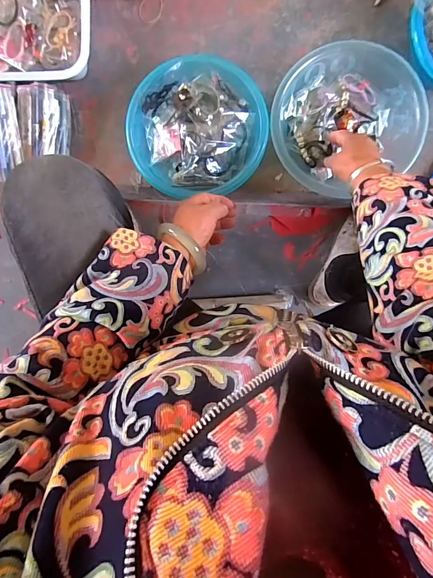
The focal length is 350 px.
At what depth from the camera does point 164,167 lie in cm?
59.9

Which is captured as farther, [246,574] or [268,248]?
[268,248]

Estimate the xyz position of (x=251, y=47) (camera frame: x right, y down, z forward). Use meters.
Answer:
(0.061, -0.433, 0.602)

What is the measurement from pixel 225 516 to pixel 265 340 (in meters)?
0.109

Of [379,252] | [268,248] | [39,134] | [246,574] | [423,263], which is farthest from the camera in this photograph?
[268,248]

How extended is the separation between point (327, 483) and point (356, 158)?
422 millimetres

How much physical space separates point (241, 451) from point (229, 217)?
0.379 m

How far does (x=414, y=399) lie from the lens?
0.215 meters

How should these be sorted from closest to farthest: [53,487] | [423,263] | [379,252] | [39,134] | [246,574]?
[246,574]
[53,487]
[423,263]
[379,252]
[39,134]

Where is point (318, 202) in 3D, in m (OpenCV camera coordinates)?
(0.212, -0.185, 0.734)

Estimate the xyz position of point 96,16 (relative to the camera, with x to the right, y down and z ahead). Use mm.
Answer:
(-215, -489, 585)

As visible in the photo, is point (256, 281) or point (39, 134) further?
point (256, 281)

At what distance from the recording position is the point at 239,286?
2.772 ft

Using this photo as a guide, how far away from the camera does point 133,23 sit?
590mm

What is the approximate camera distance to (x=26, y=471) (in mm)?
211

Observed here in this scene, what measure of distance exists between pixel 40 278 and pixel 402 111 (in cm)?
61.1

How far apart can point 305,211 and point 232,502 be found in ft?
2.467

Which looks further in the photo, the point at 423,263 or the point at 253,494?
the point at 423,263

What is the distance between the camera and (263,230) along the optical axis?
826 millimetres

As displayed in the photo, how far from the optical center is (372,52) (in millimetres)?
555

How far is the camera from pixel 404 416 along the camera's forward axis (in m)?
0.155

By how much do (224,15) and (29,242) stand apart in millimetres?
542

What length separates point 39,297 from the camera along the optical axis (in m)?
0.390
